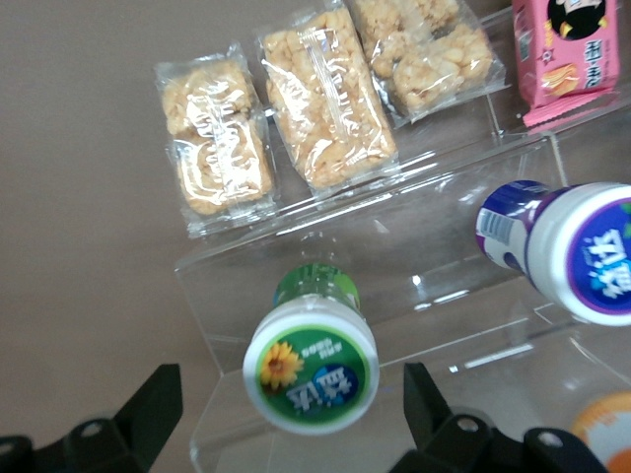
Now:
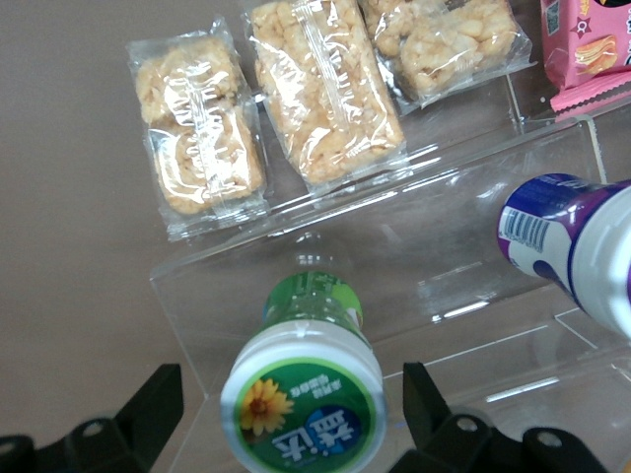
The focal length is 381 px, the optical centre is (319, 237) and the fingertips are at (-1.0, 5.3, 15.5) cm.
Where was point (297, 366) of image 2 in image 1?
[307, 332]
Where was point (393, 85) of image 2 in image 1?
[388, 102]
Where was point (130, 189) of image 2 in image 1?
[151, 193]
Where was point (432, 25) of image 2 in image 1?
[420, 51]
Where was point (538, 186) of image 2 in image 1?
[508, 191]
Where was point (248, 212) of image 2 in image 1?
[259, 213]
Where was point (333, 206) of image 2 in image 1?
[334, 207]
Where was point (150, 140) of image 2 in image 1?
[174, 149]
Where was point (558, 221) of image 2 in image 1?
[519, 218]
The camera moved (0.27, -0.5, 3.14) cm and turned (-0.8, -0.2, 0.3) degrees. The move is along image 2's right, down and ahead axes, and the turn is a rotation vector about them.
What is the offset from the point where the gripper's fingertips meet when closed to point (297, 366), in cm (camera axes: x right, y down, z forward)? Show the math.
In image 1: (307, 332)
Lens distortion: small
With the camera's turn undone = (307, 332) rotated by (0.8, 0.2, -0.3) degrees = (309, 326)
Parallax in y = 326 − 366 = -40 px
Pixels from centre = 326 − 237 = 89 px
Depth = (focal length × move down − pixels from centre × move ahead) / parallax = (381 × (-0.5) − 89 × 3.14) / (-40) = (-190.5 − 279.46) / (-40) = -469.96 / (-40) = 11.7 cm
Right of the camera = (x − centre x) × depth / focal length = (297 − 319) × 11.7 / 381 = -0.7 cm
Down from the camera = (y − centre y) × depth / focal length = (366 − 237) × 11.7 / 381 = 4.0 cm
Offset = (right, down, depth) − fingertips = (-0.7, 4.0, 11.7) − (-1.0, 5.3, 15.5) = (0.3, -1.3, -3.8) cm
Would the fingertips close on that exact spot? maybe
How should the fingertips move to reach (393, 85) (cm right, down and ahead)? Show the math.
In image 1: (388, 102)
Lens distortion: small
With the camera's turn undone = (388, 102) rotated by (0.8, 0.2, -0.3) degrees = (389, 96)
Parallax in y = 96 − 85 = 11 px
Pixels from centre = 96 − 237 = -141 px
Depth = (focal length × move down − pixels from centre × move ahead) / parallax = (381 × (-0.5) − (-141) × 3.14) / 11 = (-190.5 − (-442.74)) / 11 = 252.24 / 11 = 22.9 cm
Right of the camera = (x − centre x) × depth / focal length = (393 − 319) × 22.9 / 381 = 4.4 cm
Down from the camera = (y − centre y) × depth / focal length = (85 − 237) × 22.9 / 381 = -9.1 cm
Offset = (right, down, depth) − fingertips = (4.4, -9.1, 22.9) − (-1.0, 5.3, 15.5) = (5.4, -14.4, 7.4) cm
Would the fingertips close on that exact spot? no
